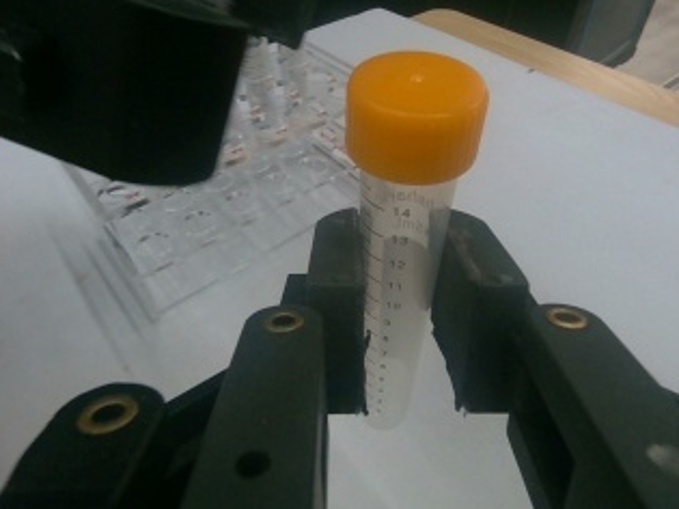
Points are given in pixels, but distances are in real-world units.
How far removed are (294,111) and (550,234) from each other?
6.36 inches

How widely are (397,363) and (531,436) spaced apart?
0.122 feet

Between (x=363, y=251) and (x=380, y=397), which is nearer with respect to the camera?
(x=363, y=251)

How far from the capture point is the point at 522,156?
1.051 feet

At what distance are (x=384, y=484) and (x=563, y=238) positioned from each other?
172 millimetres

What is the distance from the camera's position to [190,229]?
0.786 ft

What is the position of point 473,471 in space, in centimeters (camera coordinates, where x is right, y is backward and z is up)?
(5.3, -18.2, -8.5)

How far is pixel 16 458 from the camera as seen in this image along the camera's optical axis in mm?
194

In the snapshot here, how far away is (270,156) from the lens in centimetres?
22.1

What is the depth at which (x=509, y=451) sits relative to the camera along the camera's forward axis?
18.5 cm

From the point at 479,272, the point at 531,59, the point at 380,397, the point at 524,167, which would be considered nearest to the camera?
the point at 479,272

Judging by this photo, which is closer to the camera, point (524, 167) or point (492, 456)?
point (492, 456)

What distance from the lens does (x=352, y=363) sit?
0.08m

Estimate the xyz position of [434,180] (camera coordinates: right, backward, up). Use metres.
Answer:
(0.013, -0.062, 0.010)

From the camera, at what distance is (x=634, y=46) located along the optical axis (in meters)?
1.69

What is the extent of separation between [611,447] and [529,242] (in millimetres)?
235

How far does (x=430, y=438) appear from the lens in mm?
191
